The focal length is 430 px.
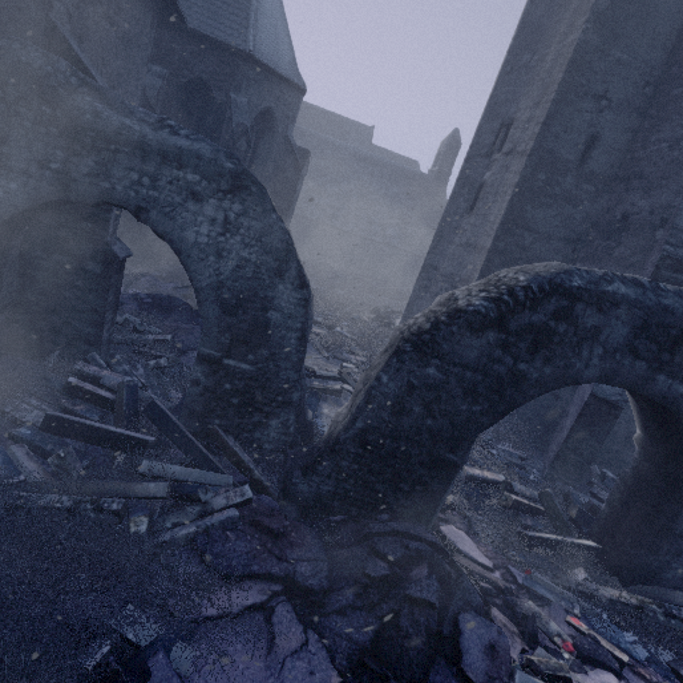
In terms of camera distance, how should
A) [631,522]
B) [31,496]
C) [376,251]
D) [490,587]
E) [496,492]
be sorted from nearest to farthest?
1. [31,496]
2. [490,587]
3. [631,522]
4. [496,492]
5. [376,251]

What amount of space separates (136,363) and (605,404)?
29.4ft

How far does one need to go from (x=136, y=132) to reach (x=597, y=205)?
10.8 metres

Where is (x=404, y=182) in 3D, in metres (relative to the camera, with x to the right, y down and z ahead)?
(5.01, -12.90, 34.50)

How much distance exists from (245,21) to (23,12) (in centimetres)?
1080

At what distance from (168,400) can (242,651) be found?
13.9ft

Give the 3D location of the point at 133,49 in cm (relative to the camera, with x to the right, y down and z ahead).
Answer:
(-492, -689, 955)

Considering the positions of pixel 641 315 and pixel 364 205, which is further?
pixel 364 205

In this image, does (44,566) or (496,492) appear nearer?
(44,566)

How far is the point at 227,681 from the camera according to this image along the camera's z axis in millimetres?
3296

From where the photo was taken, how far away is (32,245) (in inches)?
241

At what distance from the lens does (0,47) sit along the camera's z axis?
171 inches

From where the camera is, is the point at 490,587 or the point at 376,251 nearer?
the point at 490,587

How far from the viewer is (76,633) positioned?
3.24m

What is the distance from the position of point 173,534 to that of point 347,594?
1.81 metres

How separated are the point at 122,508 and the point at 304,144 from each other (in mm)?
32927

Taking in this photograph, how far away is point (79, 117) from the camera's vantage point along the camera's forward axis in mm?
4529

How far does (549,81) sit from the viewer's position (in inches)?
402

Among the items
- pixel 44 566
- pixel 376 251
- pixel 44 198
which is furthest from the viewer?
pixel 376 251

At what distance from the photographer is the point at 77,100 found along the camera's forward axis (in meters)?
4.50

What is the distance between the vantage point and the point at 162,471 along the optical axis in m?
4.63

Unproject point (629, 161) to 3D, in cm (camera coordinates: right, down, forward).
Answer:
(690, -437, 1065)

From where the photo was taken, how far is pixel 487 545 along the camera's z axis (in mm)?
6446
